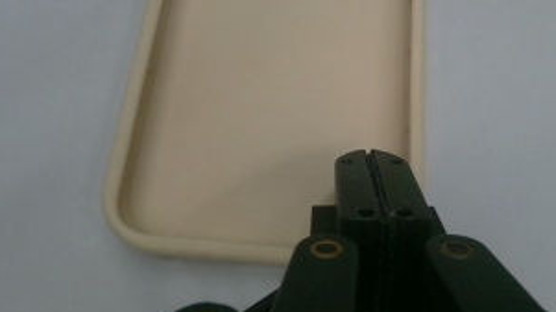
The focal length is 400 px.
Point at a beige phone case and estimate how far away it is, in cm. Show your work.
Position in the image: (276, 78)
Edge pixels: (124, 102), (422, 102)
Size in pixels = 422 − 124 = 298 px
True size ≈ 8.6 cm
Distance from the camera = focal length × true size ÷ size in pixels = 400 × 8.6 ÷ 298 = 11.5 cm
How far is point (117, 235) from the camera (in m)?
0.101
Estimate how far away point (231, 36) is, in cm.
12.3
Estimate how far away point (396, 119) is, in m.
0.123
